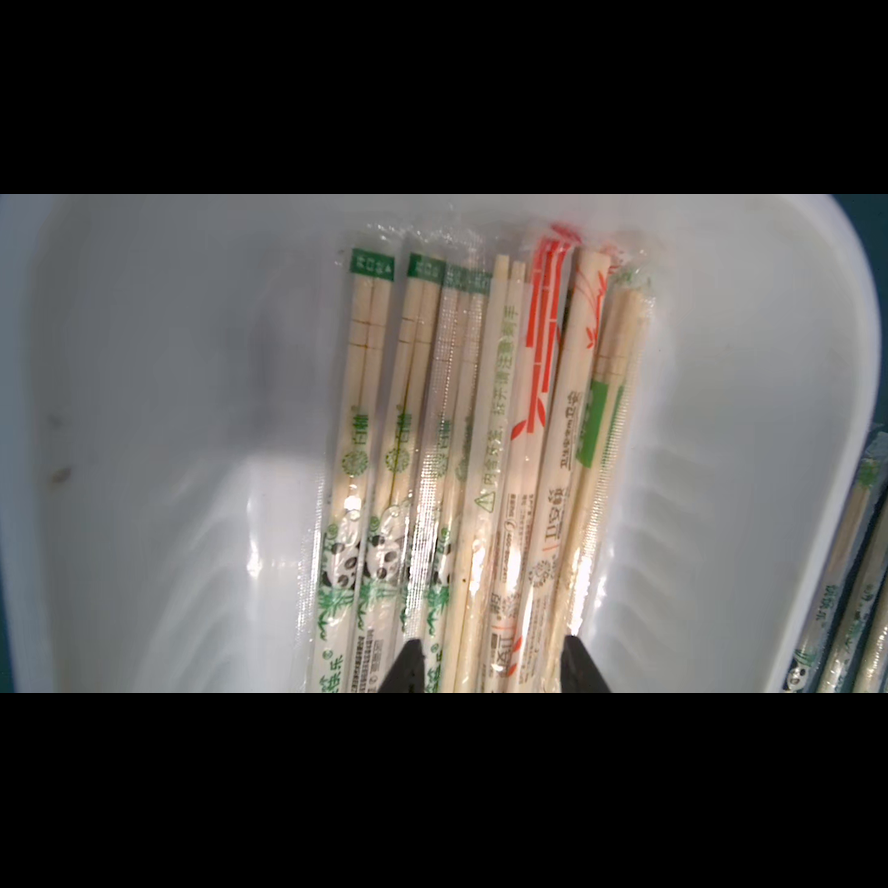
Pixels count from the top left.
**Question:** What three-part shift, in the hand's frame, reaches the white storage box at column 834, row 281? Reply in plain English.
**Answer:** 7.2 cm to the right, 7.0 cm up and 2.5 cm forward to get there.

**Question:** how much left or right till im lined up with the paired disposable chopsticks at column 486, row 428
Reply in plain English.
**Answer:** About 0.3 cm to the left.

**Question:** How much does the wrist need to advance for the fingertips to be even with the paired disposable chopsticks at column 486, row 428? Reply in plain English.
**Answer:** Around 5.0 cm forward.

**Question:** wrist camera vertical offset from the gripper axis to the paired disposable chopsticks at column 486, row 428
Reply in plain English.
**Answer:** It's 2.1 cm up.

